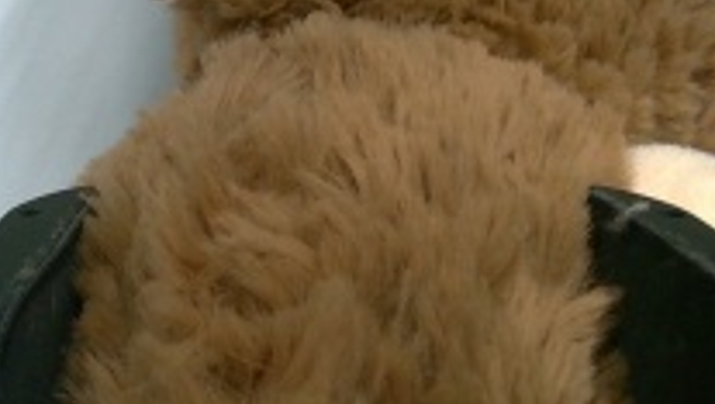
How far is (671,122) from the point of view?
158mm

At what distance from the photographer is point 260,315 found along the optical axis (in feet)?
0.261

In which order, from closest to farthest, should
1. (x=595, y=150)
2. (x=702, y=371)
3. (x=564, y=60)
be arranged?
(x=702, y=371) → (x=595, y=150) → (x=564, y=60)

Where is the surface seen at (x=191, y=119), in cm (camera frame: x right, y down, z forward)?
(-2.2, -1.1, 9.6)

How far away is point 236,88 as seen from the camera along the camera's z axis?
101 millimetres

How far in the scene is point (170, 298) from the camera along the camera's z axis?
8.0 centimetres

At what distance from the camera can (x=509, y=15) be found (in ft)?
0.497

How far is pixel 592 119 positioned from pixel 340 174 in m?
0.043

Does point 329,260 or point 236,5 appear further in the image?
point 236,5

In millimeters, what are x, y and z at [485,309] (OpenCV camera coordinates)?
(14, 12, 85)

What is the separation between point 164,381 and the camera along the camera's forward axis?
0.075 metres

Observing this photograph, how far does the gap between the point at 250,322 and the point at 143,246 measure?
0.056ft

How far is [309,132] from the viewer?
9.2cm

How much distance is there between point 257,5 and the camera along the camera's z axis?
0.513 ft

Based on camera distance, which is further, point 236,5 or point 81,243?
point 236,5

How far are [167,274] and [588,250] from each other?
5.1 cm

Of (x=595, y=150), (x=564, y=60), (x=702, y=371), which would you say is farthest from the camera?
(x=564, y=60)

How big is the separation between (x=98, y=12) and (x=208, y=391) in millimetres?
210

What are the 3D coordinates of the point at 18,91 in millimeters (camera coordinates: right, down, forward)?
(-110, -36, 231)

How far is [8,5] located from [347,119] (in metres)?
0.207

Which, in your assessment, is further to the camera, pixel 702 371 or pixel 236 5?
pixel 236 5

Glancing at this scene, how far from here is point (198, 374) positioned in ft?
0.249
